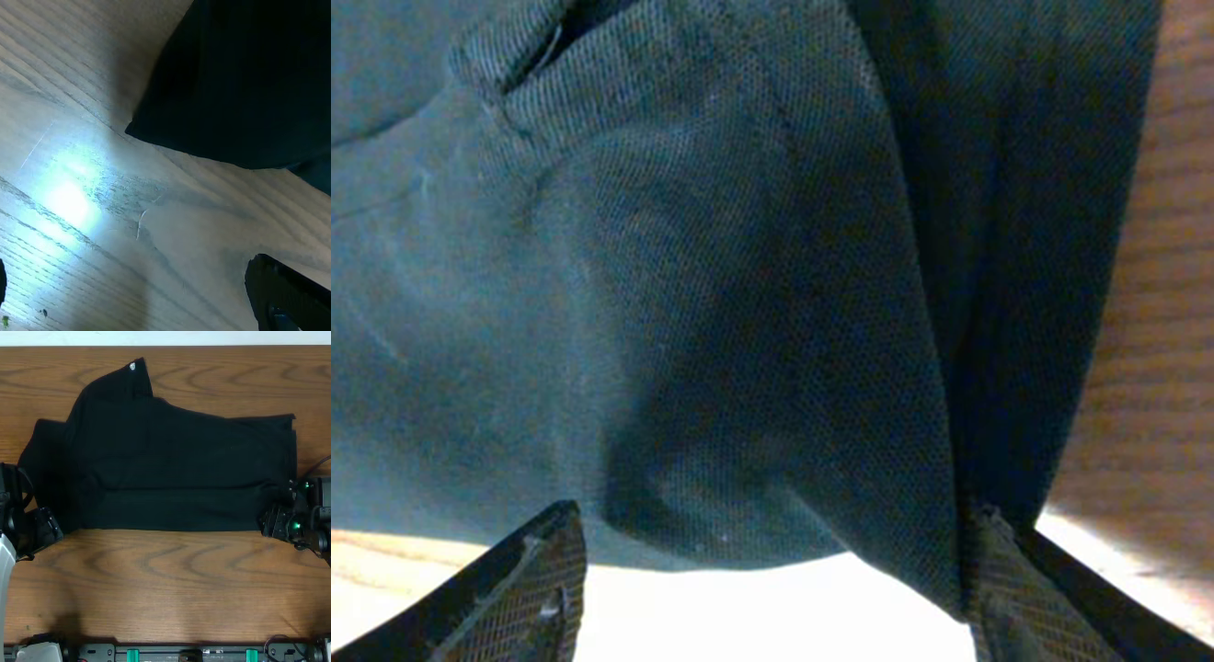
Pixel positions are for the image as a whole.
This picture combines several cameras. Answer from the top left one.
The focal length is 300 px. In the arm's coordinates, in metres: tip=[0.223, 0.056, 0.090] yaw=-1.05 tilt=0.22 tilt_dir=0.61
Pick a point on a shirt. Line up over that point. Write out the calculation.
Shirt: at (289, 83)
Going straight down, the gripper lands at: (128, 180)
Gap right in the picture ≈ 0.095 m
Gap up in the picture ≈ 0.062 m
Picture right, in the arm's axes = (cos(yaw), sin(yaw)) = (cos(-1.05), sin(-1.05)) = (0.498, -0.867)
Picture up, in the arm's axes = (-sin(yaw), cos(yaw)) = (0.867, 0.498)
Move = gap right × picture right + gap up × picture up = 0.095 × (0.498, -0.867) + 0.062 × (0.867, 0.498) = (0.101, -0.051) m
Target = tip + move = (0.223, 0.056) + (0.101, -0.051) = (0.324, 0.005) m
Length of the move = √(0.101² + (-0.051)²) = 0.113 m
Lined up before moving (within 0.02 m)? 0.113 ≥ 0.02, so no
